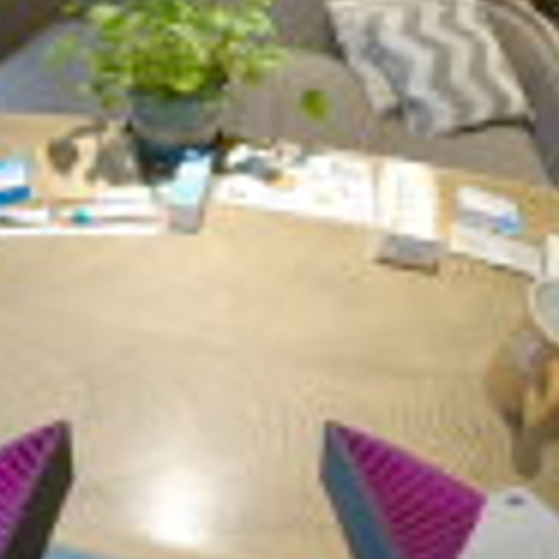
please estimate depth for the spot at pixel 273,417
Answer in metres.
0.481 m
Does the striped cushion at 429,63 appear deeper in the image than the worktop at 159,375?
yes
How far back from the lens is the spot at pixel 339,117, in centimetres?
132.0 cm
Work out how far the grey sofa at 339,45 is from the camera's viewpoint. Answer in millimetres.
1449 mm
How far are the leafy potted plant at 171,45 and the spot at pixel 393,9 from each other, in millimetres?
1017 mm
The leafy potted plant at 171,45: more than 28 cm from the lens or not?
yes
